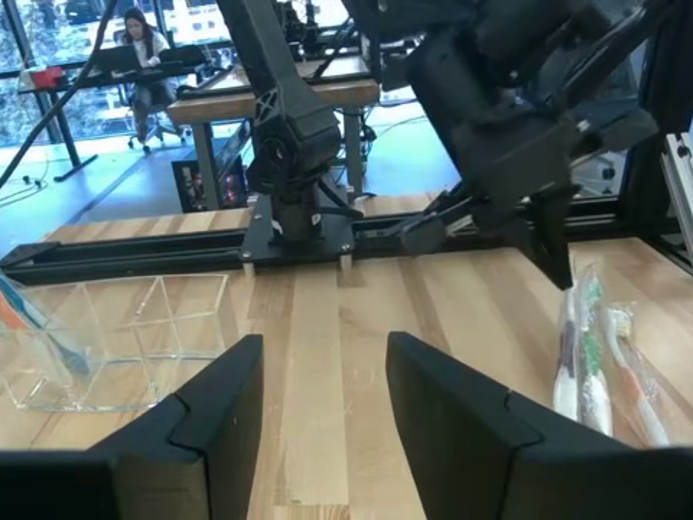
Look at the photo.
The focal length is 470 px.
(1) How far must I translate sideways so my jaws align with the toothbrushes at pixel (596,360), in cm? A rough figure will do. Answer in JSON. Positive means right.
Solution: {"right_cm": 21}
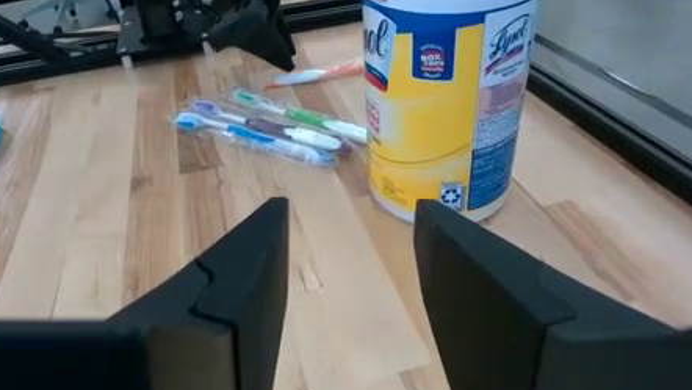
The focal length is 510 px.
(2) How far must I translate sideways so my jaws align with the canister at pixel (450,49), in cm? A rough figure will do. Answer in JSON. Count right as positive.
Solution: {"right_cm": 7}
